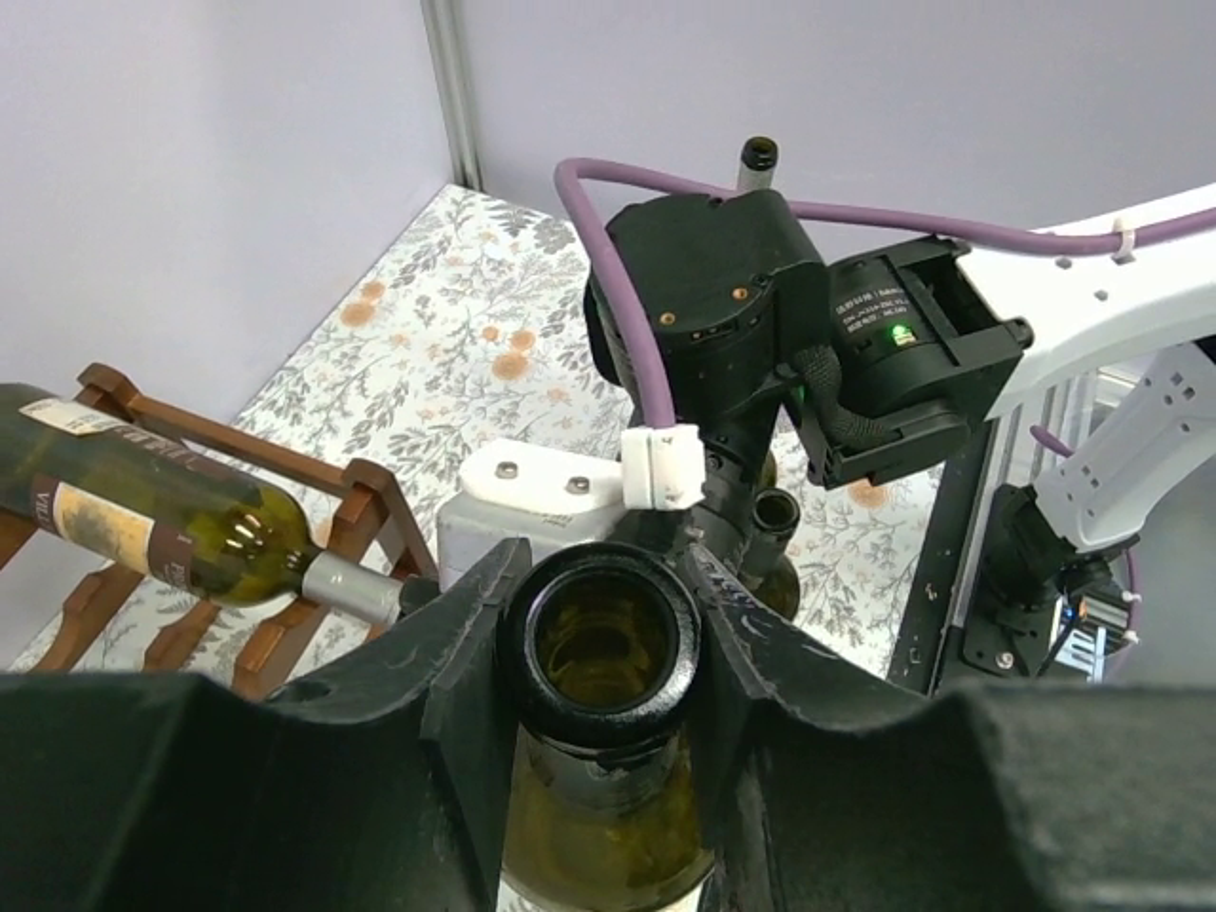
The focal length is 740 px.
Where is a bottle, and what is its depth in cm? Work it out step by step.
Location: (103, 483)
Opposite edges: (165, 581), (214, 461)
Size in the image = √((214 - 165)² + (581 - 461)²) = 130 px
Physical size ≈ 7.0 cm
Depth = focal length · physical size / size in the image = 740 · 7.0 / 130 = 39.8 cm
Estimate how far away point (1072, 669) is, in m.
0.651
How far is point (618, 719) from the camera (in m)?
0.106
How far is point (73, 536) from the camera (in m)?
0.408
